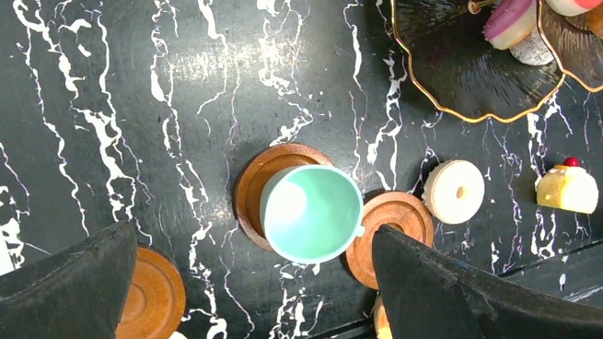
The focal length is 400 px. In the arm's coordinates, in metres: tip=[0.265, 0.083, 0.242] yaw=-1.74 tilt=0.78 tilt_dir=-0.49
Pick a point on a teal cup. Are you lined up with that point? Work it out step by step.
Teal cup: pixel (310, 196)
Where the gripper would land if lowered straight down: (181, 165)
Offset right in the image ≈ 0.121 m
Offset up in the image ≈ -0.032 m
Image right, in the arm's axes = (cos(yaw), sin(yaw)) = (cos(-1.74), sin(-1.74)) = (-0.168, -0.986)
Image up, in the arm's axes = (-sin(yaw), cos(yaw)) = (0.986, -0.168)
Move = offset right × image right + offset up × image up = 0.121 × (-0.168, -0.986) + (-0.032) × (0.986, -0.168) = (-0.052, -0.114) m
New position = tip + move = (0.265, 0.083) + (-0.052, -0.114) = (0.213, -0.031) m
Distance to move = √((-0.052)² + (-0.114)²) = 0.125 m
Lined up (within 0.02 m)? 0.125 ≥ 0.02, so no
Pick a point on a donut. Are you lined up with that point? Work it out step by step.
Donut: pixel (454, 191)
Where the gripper would land if lowered straight down: (181, 165)
Offset right in the image ≈ 0.281 m
Offset up in the image ≈ -0.031 m
Image right, in the arm's axes = (cos(yaw), sin(yaw)) = (cos(-1.74), sin(-1.74)) = (-0.168, -0.986)
Image up, in the arm's axes = (-sin(yaw), cos(yaw)) = (0.986, -0.168)
Move = offset right × image right + offset up × image up = 0.281 × (-0.168, -0.986) + (-0.031) × (0.986, -0.168) = (-0.078, -0.272) m
New position = tip + move = (0.265, 0.083) + (-0.078, -0.272) = (0.187, -0.189) m
Distance to move = √((-0.078)² + (-0.272)²) = 0.283 m
Lined up (within 0.02 m)? 0.283 ≥ 0.02, so no
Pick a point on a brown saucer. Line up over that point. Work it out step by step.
Brown saucer: pixel (394, 209)
Where the gripper would land if lowered straight down: (181, 165)
Offset right in the image ≈ 0.222 m
Offset up in the image ≈ -0.052 m
Image right, in the arm's axes = (cos(yaw), sin(yaw)) = (cos(-1.74), sin(-1.74)) = (-0.168, -0.986)
Image up, in the arm's axes = (-sin(yaw), cos(yaw)) = (0.986, -0.168)
Move = offset right × image right + offset up × image up = 0.222 × (-0.168, -0.986) + (-0.052) × (0.986, -0.168) = (-0.089, -0.210) m
New position = tip + move = (0.265, 0.083) + (-0.089, -0.210) = (0.176, -0.127) m
Distance to move = √((-0.089)² + (-0.210)²) = 0.228 m
Lined up already (within 0.02 m)? 0.228 ≥ 0.02, so no
